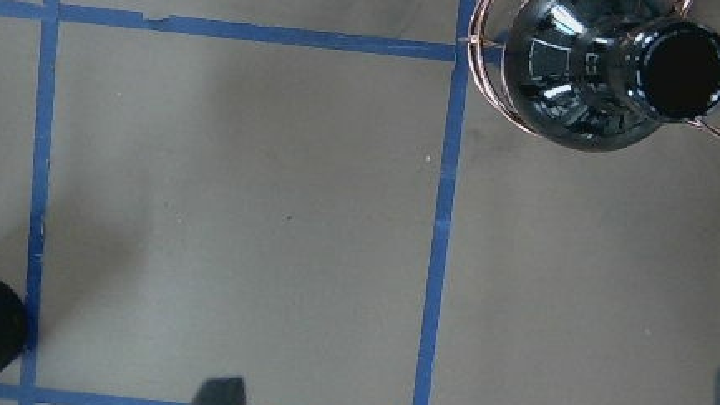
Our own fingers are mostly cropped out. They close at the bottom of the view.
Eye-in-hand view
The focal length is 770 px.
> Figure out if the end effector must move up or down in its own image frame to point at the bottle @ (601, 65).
up
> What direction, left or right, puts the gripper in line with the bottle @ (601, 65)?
right
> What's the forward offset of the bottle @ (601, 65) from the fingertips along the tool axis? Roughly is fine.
about 0.10 metres
